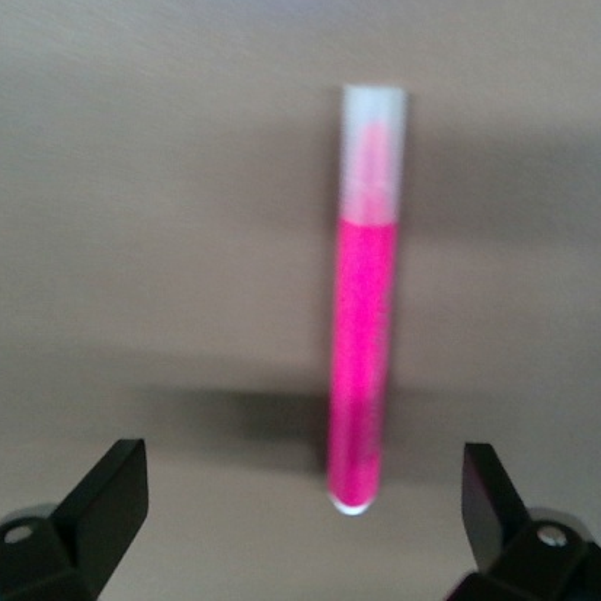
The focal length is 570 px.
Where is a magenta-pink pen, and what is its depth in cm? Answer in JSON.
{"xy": [361, 300], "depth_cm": 15.9}
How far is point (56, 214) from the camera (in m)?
0.164
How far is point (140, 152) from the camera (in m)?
0.158
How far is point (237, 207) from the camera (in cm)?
16.3
